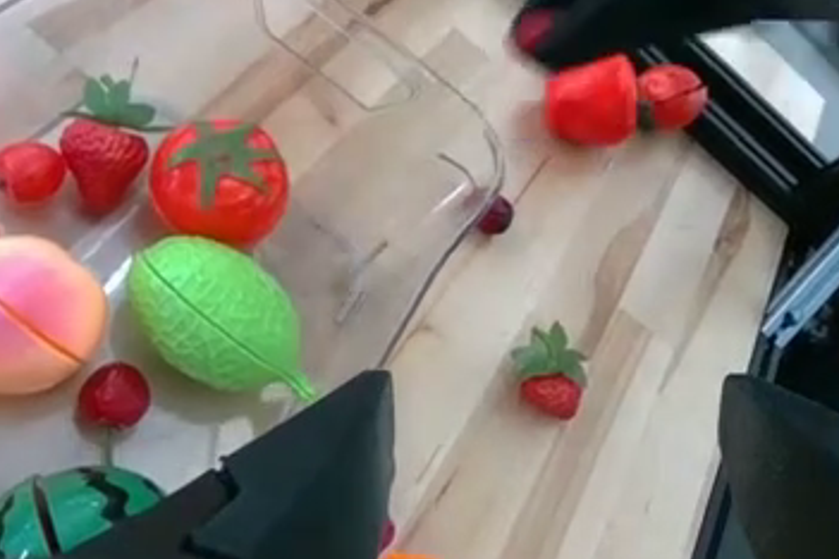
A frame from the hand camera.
Q: Which direction, right or left, would the tomato near [221, 180] need to go to end up on the other side of the strawberry near [548, 366] as seen by the camera? Format: JSON
A: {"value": "right"}
Q: Held at the same distance in front of a wrist camera, which would block less of the view, the red cherry near [113, 392] or the tomato near [221, 180]? Format: JSON
A: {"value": "the red cherry"}
Q: Scanning this photo from top to bottom, which of the tomato near [221, 180] or the green fruit near [213, 309] do you reach last? Format: JSON
A: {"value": "the green fruit"}
Q: Which way, rightward or leftward in the camera's view, must the strawberry near [548, 366] be slid to knock into the green fruit near [213, 309]? Format: JSON
A: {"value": "leftward"}
Q: Treating the picture as a map oriented with south at the top, which is further south: the green fruit near [213, 309] or the tomato near [221, 180]? Format: JSON
A: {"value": "the tomato"}
Q: If this photo were flipped top to bottom, which half would the green fruit near [213, 309] appear in, left or right? Format: JSON
A: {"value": "left"}
